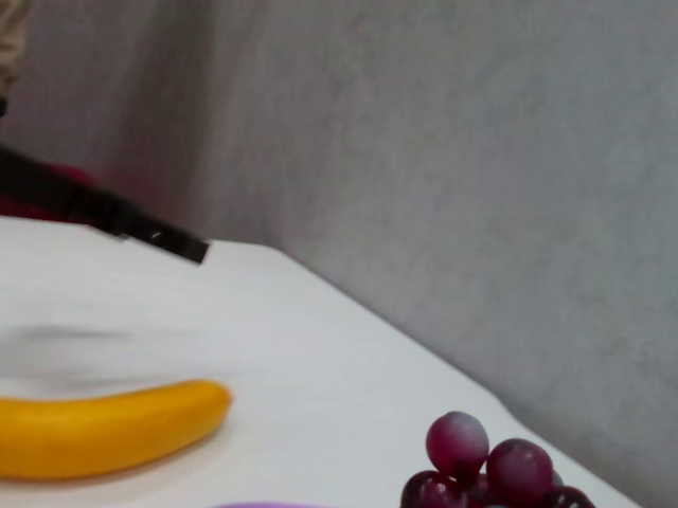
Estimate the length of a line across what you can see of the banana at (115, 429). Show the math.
True span: about 4.1 cm
Endpoints: (112, 396), (119, 470)
Span in pixels = sqrt((119 - 112)^2 + (470 - 396)^2) = 74 px
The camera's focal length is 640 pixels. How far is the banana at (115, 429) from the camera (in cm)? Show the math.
Depth = focal length * true span / span in pixels = 640 * 4.1 / 74 = 35.5 cm
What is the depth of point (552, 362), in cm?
62.5
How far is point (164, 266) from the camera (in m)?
0.735
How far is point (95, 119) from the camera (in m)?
1.526
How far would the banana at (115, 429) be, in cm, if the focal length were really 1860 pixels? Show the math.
Depth = focal length * true span / span in pixels = 1860 * 4.1 / 74 = 103.1 cm
